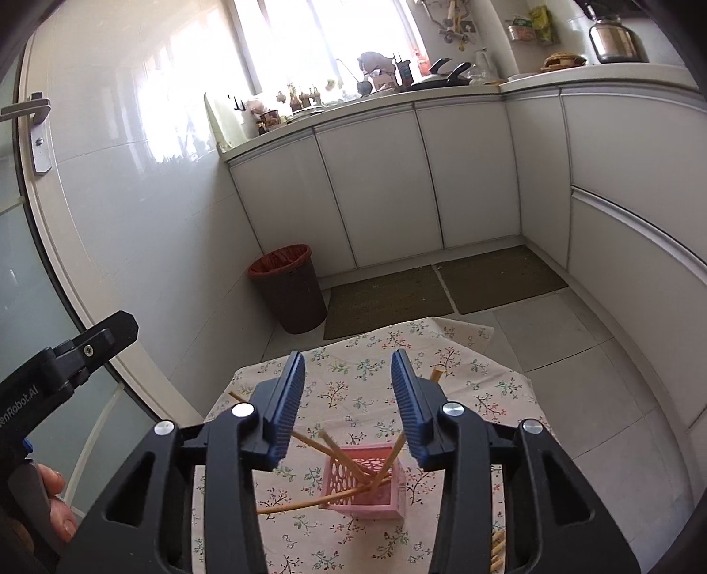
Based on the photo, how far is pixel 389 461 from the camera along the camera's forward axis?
0.226 meters

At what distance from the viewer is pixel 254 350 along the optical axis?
98.3cm

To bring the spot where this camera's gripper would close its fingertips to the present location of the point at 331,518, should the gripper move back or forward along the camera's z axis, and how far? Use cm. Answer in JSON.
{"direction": "forward", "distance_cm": 13.5}

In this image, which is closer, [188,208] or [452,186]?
[188,208]

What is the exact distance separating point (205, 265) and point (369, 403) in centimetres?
68.4

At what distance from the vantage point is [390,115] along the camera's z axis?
34.47 inches

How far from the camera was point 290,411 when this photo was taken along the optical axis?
89 millimetres

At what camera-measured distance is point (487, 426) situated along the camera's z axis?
0.227 ft

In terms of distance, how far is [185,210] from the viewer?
72.7cm

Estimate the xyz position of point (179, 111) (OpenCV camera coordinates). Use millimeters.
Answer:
(-614, -653, 681)

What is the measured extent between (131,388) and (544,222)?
1340mm

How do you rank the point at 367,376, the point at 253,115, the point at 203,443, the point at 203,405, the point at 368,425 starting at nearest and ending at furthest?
the point at 203,443 < the point at 368,425 < the point at 367,376 < the point at 203,405 < the point at 253,115

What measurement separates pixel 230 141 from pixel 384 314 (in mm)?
1012

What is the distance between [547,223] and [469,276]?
1.350 feet

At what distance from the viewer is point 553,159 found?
64.4 cm

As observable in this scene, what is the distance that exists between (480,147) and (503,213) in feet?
1.040

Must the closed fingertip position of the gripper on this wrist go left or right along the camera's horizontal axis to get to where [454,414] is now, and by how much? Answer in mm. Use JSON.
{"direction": "right", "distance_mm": 32}

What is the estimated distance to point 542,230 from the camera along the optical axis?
0.881m

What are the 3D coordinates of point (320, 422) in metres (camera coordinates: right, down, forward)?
(-0.047, 0.214, 0.411)

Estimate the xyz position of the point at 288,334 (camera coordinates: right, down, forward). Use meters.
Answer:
(-0.254, 0.176, 1.116)

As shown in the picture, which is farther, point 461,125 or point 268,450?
point 461,125

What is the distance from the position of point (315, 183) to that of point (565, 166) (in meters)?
0.941

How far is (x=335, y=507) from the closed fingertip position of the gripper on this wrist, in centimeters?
18.7

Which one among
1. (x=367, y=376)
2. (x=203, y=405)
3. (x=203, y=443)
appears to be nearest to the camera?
(x=203, y=443)

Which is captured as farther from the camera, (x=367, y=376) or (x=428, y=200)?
(x=428, y=200)

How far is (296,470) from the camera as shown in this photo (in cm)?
34.0

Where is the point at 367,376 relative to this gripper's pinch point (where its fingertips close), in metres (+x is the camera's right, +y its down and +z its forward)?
(0.031, 0.111, 0.332)
